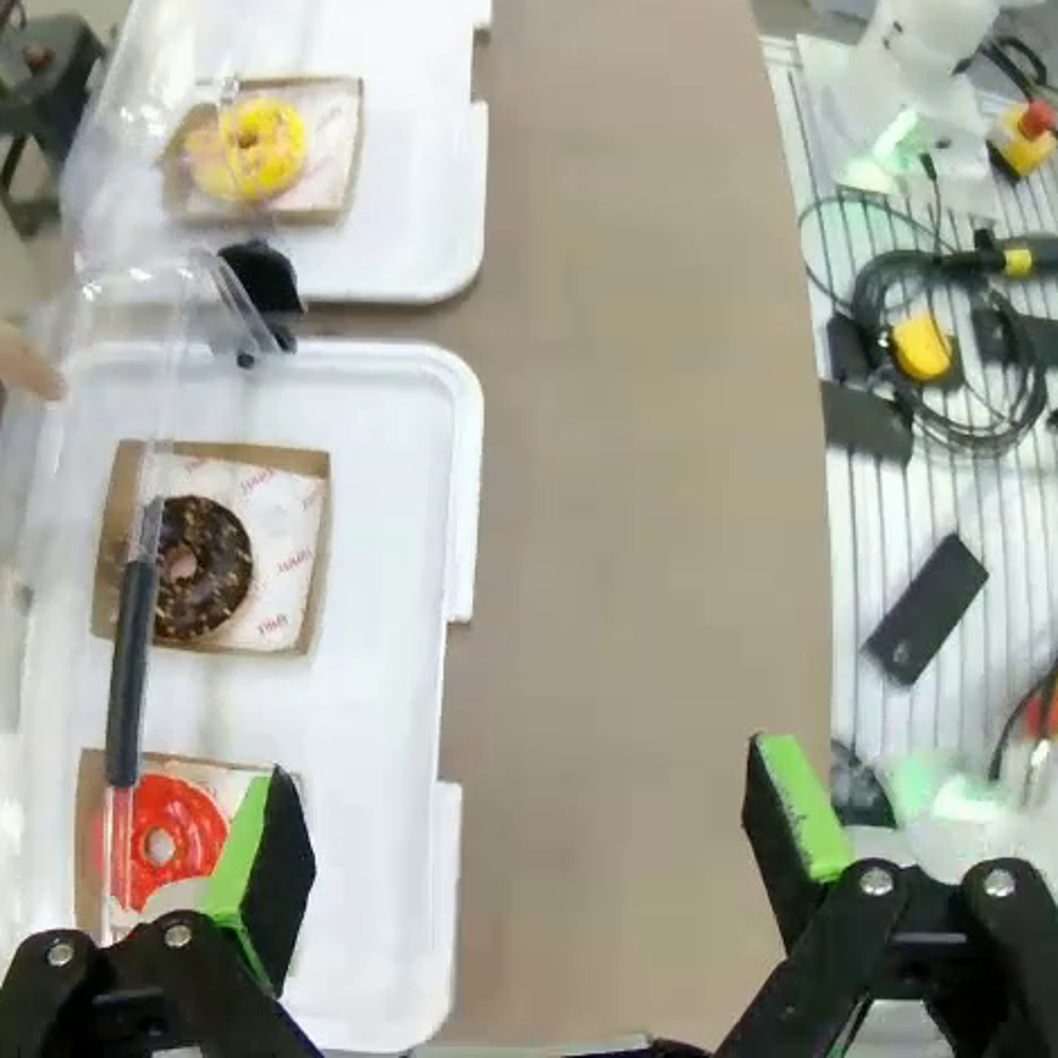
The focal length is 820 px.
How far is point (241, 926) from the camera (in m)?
0.100
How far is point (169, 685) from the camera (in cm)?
49.6
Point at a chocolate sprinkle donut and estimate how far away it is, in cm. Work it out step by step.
Location: (205, 545)
Edges: (200, 635), (208, 500)
Span in the image = √((208 − 200)² + (635 − 500)²) = 135 px
True span ≈ 8.6 cm
Depth = focal length × true span ÷ span in the image = 820 × 8.6 ÷ 135 = 52.2 cm
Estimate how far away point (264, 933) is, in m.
0.108
